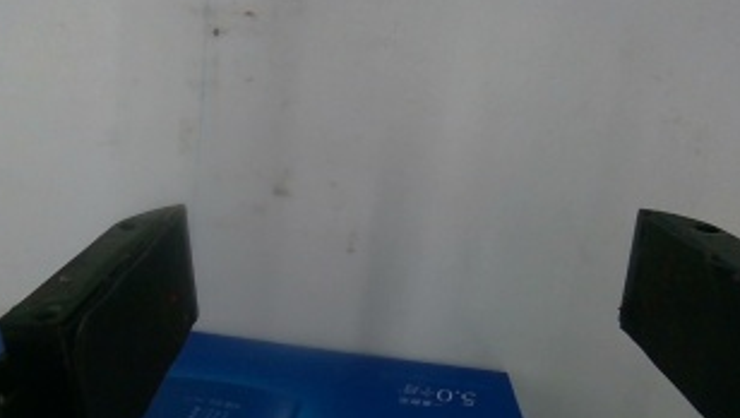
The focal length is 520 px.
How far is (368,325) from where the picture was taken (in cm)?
25.2

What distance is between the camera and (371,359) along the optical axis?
0.825ft

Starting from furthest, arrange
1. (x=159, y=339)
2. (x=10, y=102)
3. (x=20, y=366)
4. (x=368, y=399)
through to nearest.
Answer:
1. (x=10, y=102)
2. (x=368, y=399)
3. (x=159, y=339)
4. (x=20, y=366)

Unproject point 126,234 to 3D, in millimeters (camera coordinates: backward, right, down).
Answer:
(-85, -40, 4)

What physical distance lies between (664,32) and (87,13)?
0.25 meters

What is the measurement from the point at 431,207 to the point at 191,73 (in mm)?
124

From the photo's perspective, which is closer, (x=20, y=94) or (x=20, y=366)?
(x=20, y=366)

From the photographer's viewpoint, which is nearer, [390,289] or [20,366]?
[20,366]

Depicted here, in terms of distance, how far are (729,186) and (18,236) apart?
0.33 metres

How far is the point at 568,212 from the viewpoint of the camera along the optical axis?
23.5 centimetres

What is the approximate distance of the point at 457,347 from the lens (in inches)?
9.89

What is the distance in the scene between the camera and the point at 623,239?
23.6 centimetres

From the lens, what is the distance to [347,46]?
0.23 m

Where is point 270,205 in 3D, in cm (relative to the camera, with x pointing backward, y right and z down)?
(-24.2, -4.6, -0.2)

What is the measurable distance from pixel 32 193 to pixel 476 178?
213mm

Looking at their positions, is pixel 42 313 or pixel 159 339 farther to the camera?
pixel 159 339

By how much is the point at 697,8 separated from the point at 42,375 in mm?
253

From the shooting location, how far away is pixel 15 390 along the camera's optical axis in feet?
0.20

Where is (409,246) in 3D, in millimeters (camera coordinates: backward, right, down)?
(-242, 18, 17)

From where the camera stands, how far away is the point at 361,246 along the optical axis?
0.799ft

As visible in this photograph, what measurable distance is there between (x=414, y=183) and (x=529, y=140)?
0.05 metres

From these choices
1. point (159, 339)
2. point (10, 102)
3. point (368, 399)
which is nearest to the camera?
point (159, 339)

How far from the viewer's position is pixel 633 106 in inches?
8.80
